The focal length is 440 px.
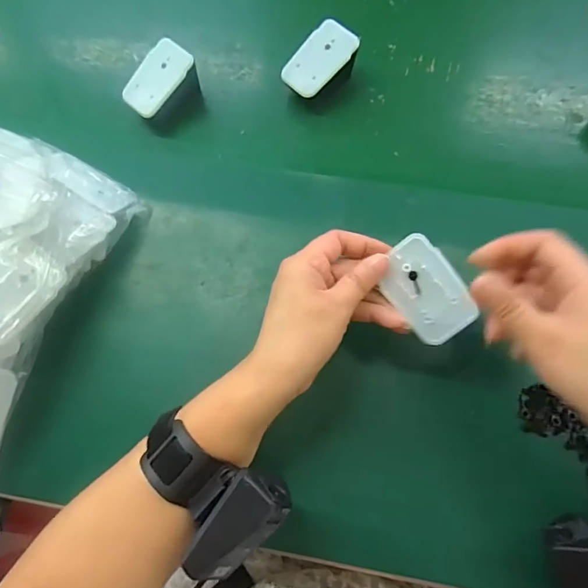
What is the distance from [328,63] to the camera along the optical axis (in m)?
0.388

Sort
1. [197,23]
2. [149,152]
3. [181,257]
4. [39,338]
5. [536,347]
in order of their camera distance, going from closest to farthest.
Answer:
1. [536,347]
2. [39,338]
3. [181,257]
4. [149,152]
5. [197,23]

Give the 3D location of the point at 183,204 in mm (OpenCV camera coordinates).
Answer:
(-96, -78, 380)

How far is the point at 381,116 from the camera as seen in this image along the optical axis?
0.408 meters

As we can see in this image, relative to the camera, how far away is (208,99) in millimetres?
421

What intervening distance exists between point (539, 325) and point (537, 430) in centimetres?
12.1

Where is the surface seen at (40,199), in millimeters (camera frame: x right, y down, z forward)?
(-167, -62, 289)

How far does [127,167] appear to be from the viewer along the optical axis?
38.6 centimetres

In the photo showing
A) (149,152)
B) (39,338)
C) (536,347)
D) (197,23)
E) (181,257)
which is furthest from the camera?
(197,23)

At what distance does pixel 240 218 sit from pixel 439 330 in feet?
0.616

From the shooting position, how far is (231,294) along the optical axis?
35.9 centimetres

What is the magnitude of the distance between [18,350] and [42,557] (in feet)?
0.434

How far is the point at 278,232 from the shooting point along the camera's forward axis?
0.371 m

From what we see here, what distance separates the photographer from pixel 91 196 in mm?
346

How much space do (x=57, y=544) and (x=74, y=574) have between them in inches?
0.87

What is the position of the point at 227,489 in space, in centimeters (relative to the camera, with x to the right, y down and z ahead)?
(-3.8, 11.2, 24.9)

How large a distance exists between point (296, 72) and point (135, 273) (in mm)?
228

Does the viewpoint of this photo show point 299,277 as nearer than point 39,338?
Yes

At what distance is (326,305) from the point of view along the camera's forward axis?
0.265 meters

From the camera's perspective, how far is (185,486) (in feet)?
0.832

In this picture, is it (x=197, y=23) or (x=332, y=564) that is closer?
(x=332, y=564)

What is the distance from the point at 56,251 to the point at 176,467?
0.177 m
